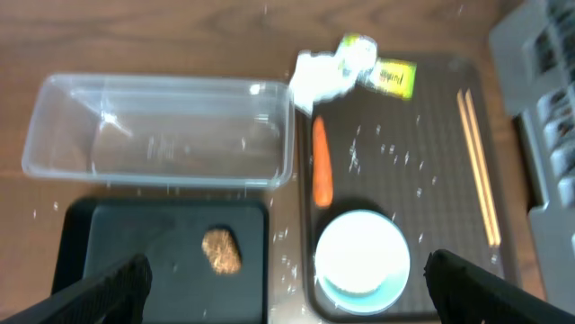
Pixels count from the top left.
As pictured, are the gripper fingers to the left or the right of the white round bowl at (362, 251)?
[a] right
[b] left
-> b
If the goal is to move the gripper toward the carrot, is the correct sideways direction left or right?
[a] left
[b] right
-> b
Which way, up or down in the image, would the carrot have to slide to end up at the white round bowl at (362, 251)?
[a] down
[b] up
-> a
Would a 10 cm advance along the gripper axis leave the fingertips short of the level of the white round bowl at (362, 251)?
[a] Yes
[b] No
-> a
